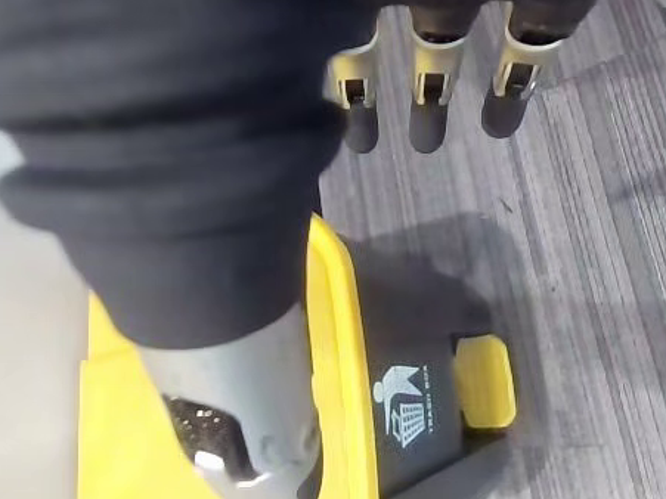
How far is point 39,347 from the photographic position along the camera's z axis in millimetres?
485

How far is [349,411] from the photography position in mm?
266

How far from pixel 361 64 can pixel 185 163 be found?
0.310 ft

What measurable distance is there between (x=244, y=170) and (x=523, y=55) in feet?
0.38

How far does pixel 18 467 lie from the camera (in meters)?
0.44

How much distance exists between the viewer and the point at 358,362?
275mm

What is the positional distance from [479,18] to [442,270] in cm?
40.9

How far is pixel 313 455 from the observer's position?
0.248ft

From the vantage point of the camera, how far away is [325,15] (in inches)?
2.13

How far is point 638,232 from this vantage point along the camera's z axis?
0.54m

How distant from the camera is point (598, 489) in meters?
0.51

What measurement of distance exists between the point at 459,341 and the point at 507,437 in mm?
143

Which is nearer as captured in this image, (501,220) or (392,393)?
(392,393)

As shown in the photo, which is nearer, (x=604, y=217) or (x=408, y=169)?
(x=604, y=217)

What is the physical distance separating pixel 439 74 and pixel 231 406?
126mm

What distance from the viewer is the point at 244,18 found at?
4.6 centimetres

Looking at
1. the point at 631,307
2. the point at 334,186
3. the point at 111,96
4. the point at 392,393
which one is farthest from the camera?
the point at 334,186

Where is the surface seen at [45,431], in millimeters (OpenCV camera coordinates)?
(-291, 185, 466)

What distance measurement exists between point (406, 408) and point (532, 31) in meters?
0.36

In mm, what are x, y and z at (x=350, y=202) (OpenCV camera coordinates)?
(35, -88, 839)

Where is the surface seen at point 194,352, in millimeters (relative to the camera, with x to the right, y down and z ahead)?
(-17, 13, 57)

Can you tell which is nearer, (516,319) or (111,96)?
(111,96)

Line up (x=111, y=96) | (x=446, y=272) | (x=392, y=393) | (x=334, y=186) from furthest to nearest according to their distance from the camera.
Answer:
(x=334, y=186), (x=446, y=272), (x=392, y=393), (x=111, y=96)
